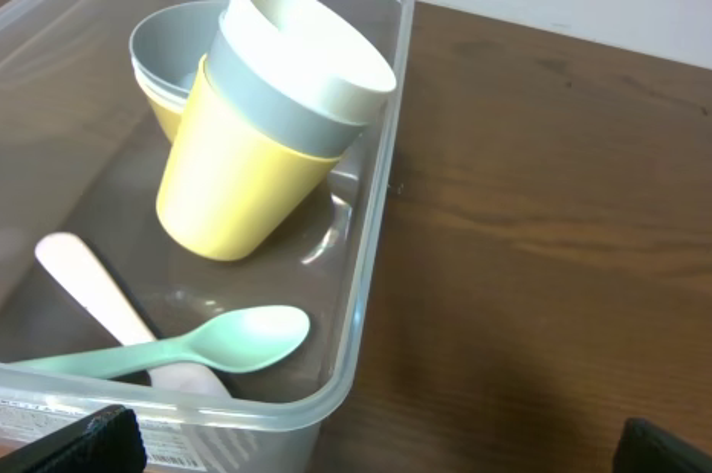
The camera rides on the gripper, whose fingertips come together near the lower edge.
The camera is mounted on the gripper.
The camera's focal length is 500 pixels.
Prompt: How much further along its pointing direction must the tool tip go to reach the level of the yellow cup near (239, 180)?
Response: 14.5 centimeters

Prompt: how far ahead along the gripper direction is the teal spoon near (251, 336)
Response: 13.4 centimeters

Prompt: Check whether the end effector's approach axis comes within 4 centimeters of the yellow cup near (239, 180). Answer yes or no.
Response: no

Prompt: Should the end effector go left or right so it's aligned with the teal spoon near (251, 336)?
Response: left

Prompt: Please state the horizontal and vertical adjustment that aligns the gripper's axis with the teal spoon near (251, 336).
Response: 5.9 centimeters to the left / 5.7 centimeters down

